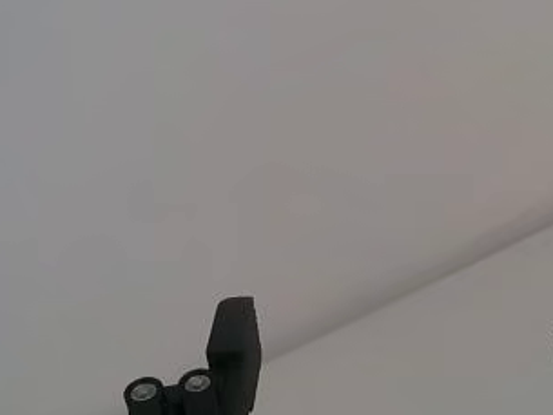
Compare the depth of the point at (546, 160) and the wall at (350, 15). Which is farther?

The point at (546, 160) is further.

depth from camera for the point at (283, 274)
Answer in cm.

42.4 cm, roughly.

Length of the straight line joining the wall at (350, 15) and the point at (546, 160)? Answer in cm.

About 18.1 cm, straight-line.

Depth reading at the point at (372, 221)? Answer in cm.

The depth is 43.4 cm.

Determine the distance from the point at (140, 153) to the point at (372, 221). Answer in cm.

roughly 14.6 cm

